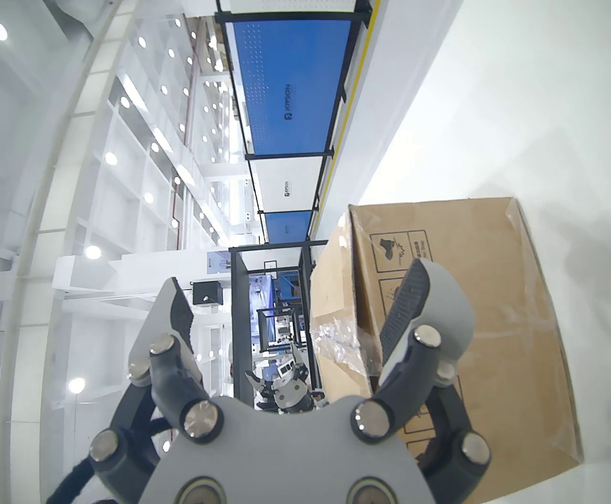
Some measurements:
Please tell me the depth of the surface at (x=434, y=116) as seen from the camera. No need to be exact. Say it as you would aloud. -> thirty centimetres
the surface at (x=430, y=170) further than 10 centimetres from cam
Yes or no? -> yes
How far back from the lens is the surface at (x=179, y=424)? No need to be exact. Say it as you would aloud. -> six centimetres
